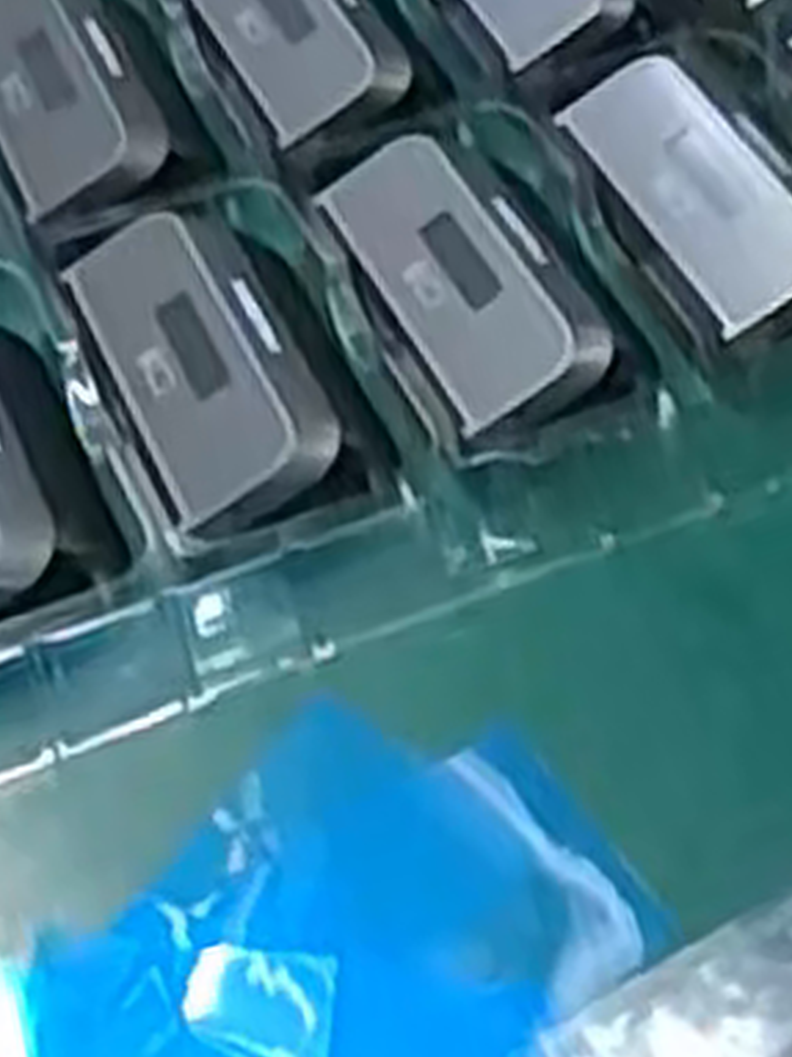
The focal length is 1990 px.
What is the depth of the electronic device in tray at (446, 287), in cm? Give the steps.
Edge pixels: (386, 143), (554, 410)
Real size ≈ 6.4 cm
Apparent size = √((554 - 386)² + (410 - 143)²) = 315 px
Distance from the camera = focal length × real size / apparent size = 1990 × 6.4 / 315 = 40.4 cm
